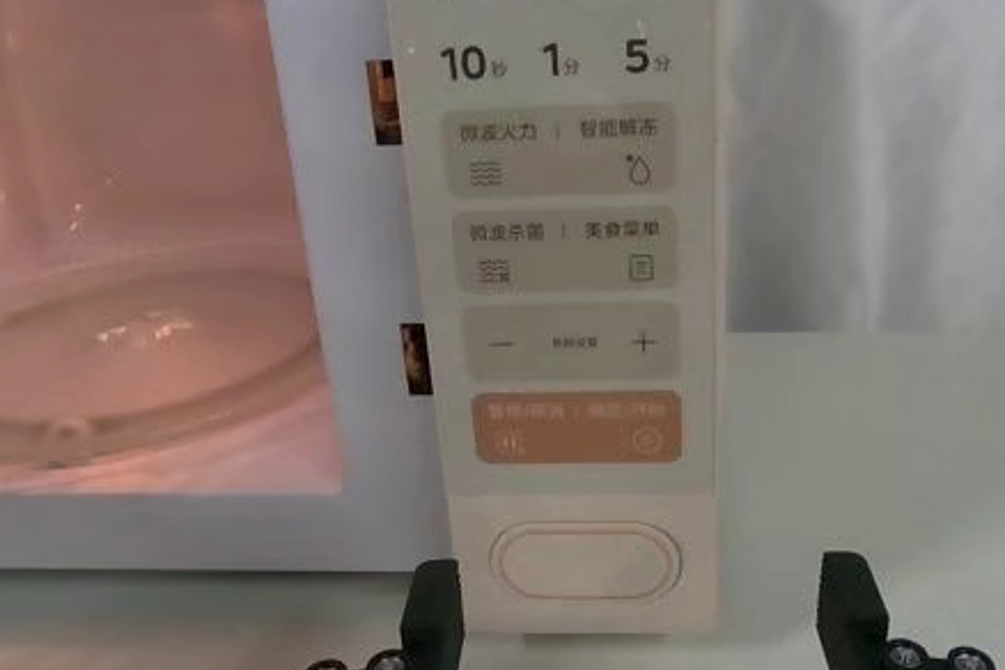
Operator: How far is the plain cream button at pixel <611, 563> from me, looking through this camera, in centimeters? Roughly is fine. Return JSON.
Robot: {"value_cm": 27}
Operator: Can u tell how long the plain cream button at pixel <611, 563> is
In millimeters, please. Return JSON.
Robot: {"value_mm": 56}
